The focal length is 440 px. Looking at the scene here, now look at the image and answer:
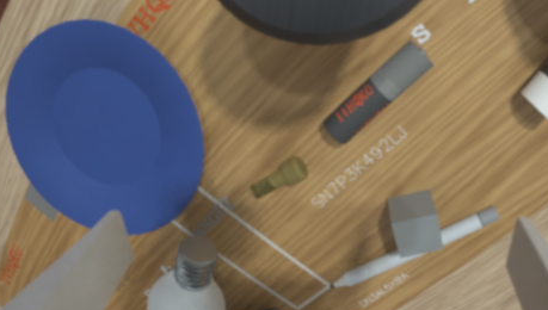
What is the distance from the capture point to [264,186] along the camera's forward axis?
26.0 centimetres

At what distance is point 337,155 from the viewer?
25.6cm

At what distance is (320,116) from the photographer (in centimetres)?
24.7

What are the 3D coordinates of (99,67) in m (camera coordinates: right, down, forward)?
(-0.106, -0.053, 0.248)

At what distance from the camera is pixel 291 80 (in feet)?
0.79

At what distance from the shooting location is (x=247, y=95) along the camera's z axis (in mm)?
248

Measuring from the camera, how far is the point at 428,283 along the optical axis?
29.2 cm

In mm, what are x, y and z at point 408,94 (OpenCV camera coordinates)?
(74, -34, 233)

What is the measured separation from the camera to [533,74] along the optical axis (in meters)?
0.21

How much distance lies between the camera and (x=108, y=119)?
0.26m
